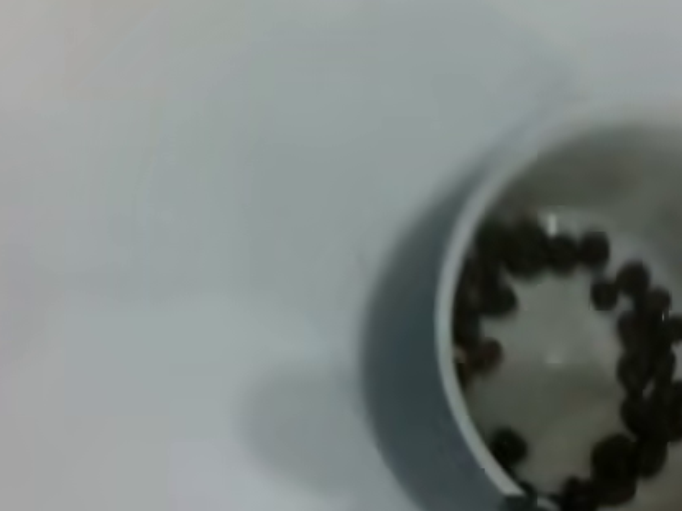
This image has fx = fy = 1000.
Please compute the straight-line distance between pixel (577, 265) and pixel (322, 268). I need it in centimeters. 6.6 cm
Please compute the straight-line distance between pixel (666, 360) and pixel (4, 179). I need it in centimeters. 17.2 cm
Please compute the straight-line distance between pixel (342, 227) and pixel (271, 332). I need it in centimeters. 3.3 cm
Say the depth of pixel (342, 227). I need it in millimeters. 258 mm
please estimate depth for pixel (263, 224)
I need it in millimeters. 258 mm
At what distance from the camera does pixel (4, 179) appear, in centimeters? 25.5 cm
